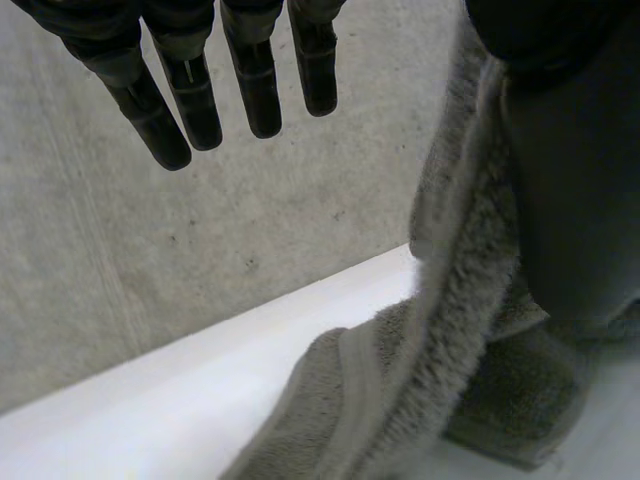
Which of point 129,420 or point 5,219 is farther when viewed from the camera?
point 5,219

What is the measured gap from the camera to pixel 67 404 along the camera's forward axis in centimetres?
46.6

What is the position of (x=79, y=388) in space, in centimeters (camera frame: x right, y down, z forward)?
(-31.9, 19.2, 51.3)

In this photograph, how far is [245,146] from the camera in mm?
684

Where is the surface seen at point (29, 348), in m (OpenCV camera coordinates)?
(-0.379, 0.137, 0.505)

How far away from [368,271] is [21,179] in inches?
21.00

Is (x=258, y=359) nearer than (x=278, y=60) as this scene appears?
Yes

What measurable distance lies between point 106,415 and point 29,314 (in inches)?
7.95

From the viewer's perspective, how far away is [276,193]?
28.04 inches

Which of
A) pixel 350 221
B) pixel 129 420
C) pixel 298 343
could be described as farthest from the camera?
pixel 350 221

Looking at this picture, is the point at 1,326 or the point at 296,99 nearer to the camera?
the point at 1,326

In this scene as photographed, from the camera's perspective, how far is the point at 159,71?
608 mm

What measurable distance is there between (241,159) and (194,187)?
98mm

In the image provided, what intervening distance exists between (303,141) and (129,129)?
0.995 feet

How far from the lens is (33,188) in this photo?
20.33 inches

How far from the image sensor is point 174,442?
328 millimetres

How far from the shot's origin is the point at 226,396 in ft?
1.254

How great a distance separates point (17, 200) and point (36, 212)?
25mm

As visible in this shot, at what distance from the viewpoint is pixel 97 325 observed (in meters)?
0.548

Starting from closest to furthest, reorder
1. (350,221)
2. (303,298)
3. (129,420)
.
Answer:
(129,420), (303,298), (350,221)

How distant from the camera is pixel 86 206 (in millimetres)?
549

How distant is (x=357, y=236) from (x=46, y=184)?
0.532 metres

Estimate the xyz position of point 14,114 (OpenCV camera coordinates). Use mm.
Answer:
(-402, -169, 510)
